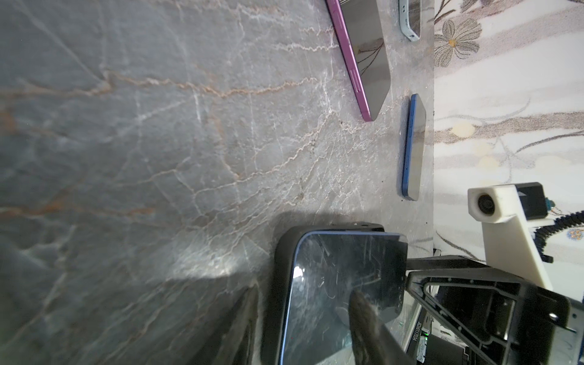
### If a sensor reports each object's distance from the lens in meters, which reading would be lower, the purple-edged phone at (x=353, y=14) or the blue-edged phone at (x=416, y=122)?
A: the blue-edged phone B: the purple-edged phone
B: the purple-edged phone

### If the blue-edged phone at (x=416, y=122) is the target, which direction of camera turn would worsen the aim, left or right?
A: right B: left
B: left

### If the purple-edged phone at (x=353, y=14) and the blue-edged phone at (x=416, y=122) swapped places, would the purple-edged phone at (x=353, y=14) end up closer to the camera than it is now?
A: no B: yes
A: no

